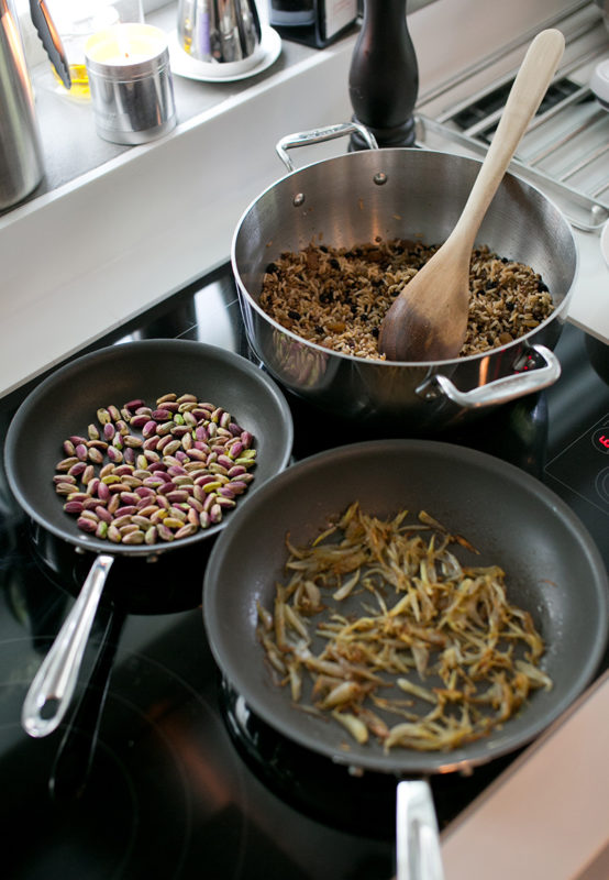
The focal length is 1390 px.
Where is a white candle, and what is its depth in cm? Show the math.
Pixel: (131, 83)
Opposite edges: (123, 24), (137, 143)
Span in pixels = sqrt((137 - 123)**2 + (143 - 24)**2) = 120 px
Physical span ~ 9.7 cm
Distance = focal length * physical span / span in pixels = 1390 * 9.7 / 120 = 112.4 cm
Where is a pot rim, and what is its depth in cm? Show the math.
Pixel: (422, 364)
Opposite edges: (231, 255), (574, 282)
Span in pixels = sqrt((574 - 231)**2 + (282 - 255)**2) = 344 px
Physical span ~ 23.5 cm
Distance = focal length * physical span / span in pixels = 1390 * 23.5 / 344 = 95.0 cm
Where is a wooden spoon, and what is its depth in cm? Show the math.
Pixel: (447, 266)
Opposite edges: (408, 359), (556, 32)
Span in pixels = sqrt((556 - 408)**2 + (359 - 32)**2) = 359 px
Physical span ~ 26.1 cm
Distance = focal length * physical span / span in pixels = 1390 * 26.1 / 359 = 101.1 cm
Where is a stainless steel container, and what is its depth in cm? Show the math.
Pixel: (406, 215)
Opposite edges: (237, 228), (557, 333)
Span in pixels = sqrt((557 - 237)**2 + (333 - 228)**2) = 337 px
Physical span ~ 25.9 cm
Distance = focal length * physical span / span in pixels = 1390 * 25.9 / 337 = 106.8 cm
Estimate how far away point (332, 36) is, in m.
1.250
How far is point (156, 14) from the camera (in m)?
1.319
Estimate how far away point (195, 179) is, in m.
1.198
